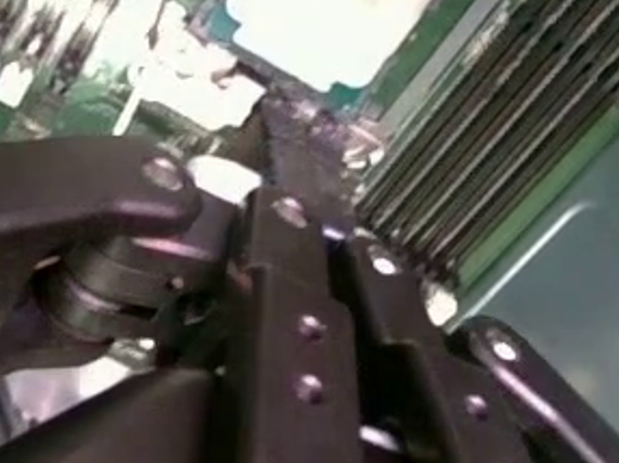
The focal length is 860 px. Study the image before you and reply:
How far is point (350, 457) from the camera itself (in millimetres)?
77

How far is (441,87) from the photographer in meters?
0.23

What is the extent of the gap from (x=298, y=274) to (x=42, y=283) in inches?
1.29

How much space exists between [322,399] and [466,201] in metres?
0.17

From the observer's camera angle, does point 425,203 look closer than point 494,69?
No

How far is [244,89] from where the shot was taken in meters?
0.23

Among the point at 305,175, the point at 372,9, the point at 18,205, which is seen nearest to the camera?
the point at 18,205

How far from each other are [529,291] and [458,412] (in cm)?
16.3

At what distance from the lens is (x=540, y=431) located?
0.11 m

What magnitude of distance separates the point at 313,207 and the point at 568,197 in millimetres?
141

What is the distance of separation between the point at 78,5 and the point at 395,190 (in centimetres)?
10.1

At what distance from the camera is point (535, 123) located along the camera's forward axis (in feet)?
0.78

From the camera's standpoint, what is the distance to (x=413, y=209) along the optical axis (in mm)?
251

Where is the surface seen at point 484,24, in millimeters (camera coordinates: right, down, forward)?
(44, -53, 225)

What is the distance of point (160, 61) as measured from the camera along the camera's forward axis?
0.721 feet

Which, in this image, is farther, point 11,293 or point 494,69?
point 494,69

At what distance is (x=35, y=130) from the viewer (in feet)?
0.77

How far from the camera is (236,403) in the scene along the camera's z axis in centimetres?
7.8

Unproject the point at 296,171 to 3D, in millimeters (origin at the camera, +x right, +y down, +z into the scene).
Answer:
(-2, -10, 143)

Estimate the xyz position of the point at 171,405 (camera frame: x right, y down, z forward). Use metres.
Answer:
(-0.013, 0.017, 0.081)

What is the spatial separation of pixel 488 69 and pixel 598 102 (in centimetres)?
3.1

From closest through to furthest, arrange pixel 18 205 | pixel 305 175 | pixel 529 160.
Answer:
pixel 18 205 → pixel 305 175 → pixel 529 160

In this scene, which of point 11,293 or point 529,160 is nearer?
point 11,293
